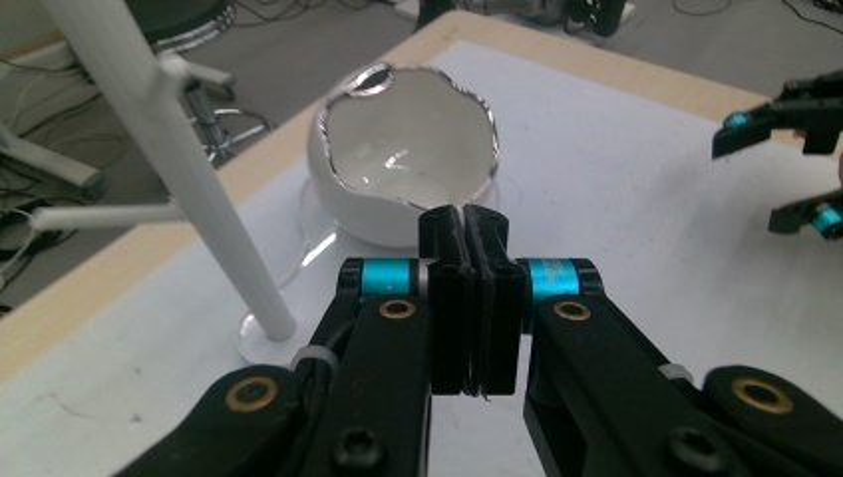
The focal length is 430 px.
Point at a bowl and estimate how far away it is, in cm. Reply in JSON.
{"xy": [402, 144], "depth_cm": 35.0}
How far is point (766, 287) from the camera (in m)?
0.315
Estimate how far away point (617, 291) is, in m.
0.315
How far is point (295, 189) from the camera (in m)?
0.377
